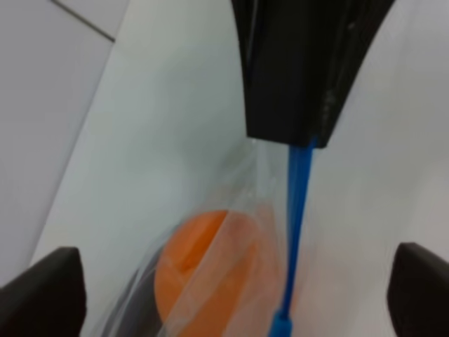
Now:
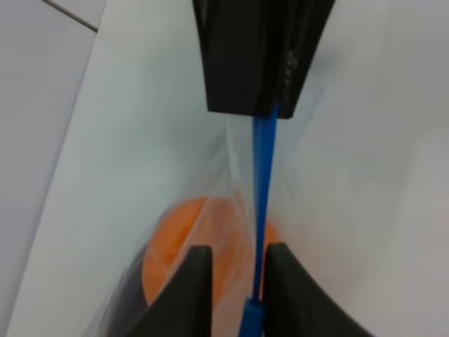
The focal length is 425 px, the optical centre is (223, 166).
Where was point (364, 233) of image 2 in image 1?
[374, 249]
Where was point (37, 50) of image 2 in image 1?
[56, 57]
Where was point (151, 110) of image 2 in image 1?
[165, 120]
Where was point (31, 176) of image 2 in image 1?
[43, 179]
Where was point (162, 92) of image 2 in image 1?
[177, 103]
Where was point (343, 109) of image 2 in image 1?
[356, 129]
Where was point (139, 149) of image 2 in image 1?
[151, 157]
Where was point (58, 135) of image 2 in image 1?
[71, 139]
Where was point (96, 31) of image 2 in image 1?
[113, 41]
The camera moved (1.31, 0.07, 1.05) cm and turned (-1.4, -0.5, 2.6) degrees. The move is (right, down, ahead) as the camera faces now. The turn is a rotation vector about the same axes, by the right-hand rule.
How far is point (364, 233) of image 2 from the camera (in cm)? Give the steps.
Same point in image 1: (374, 249)
Lens distortion: small
With the camera's turn undone = (374, 249) rotated by (1.4, 0.5, -2.6) degrees = (381, 232)
Disparity in x = 381 - 364 = 17 px
Pixels from centre = 381 - 223 = 158 px
Depth = (focal length × move right - pixels from centre × move ahead) / disparity = (425 × 1.31 - 158 × 1.05) / 17 = (556.75 - 165.9) / 17 = 390.85 / 17 = 23.0 cm
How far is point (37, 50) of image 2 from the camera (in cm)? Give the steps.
Same point in image 1: (56, 57)
Lens distortion: small
With the camera's turn undone = (56, 57) rotated by (1.4, 0.5, -2.6) degrees = (54, 54)
Disparity in x = 54 - 37 = 17 px
Pixels from centre = 54 - 223 = -169 px
Depth = (focal length × move right - pixels from centre × move ahead) / disparity = (425 × 1.31 - (-169) × 1.05) / 17 = (556.75 - (-177.45)) / 17 = 734.2 / 17 = 43.2 cm
